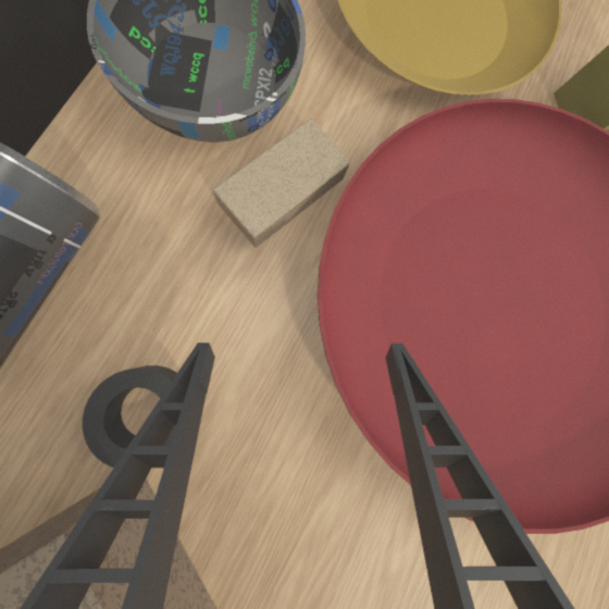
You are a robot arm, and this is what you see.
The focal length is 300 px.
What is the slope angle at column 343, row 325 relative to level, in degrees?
roughly 27 deg
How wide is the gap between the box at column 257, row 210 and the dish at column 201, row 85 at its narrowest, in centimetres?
roughly 1.3 centimetres
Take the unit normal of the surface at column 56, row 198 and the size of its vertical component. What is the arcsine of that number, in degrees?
roughly 29 deg
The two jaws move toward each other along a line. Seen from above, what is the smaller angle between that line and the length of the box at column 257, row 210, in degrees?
roughly 41 deg
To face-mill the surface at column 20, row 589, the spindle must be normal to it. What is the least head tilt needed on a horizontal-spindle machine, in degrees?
roughly 90 deg
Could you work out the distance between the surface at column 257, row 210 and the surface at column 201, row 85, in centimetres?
roughly 10.4 centimetres
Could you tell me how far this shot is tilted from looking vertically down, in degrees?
roughly 9 deg
